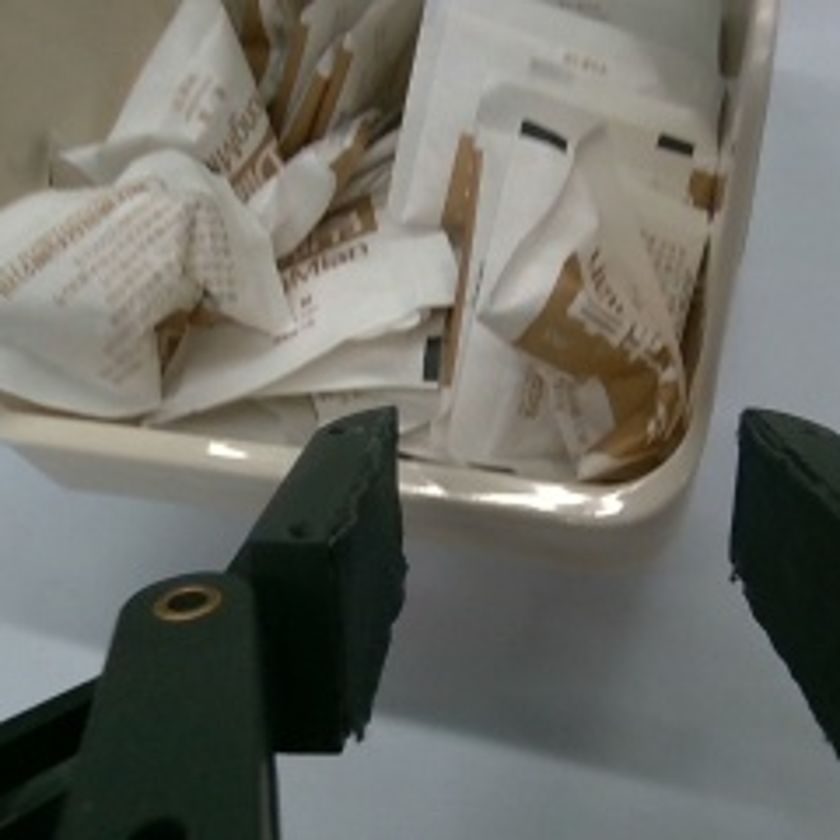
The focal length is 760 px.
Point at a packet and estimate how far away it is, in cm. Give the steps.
Position in the image: (36, 306)
Endpoints: (28, 198), (150, 406)
Size in pixels = sqrt((150 - 28)**2 + (406 - 198)**2) = 241 px
Actual size ~ 4.1 cm
Depth = focal length * actual size / size in pixels = 760 * 4.1 / 241 = 12.9 cm
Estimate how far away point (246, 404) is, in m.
0.141
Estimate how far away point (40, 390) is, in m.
0.123
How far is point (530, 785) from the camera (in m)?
0.138
